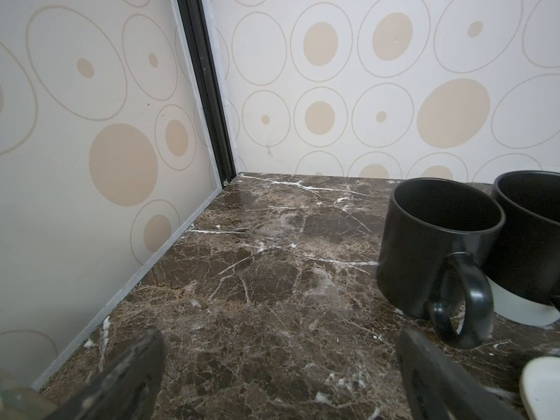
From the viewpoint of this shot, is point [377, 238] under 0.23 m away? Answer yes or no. No
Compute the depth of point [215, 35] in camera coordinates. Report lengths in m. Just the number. 0.433
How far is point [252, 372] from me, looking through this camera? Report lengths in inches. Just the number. 7.6
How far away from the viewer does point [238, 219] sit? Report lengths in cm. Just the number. 37.3
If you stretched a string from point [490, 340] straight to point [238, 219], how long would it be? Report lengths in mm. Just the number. 314
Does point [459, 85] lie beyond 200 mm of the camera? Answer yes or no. Yes
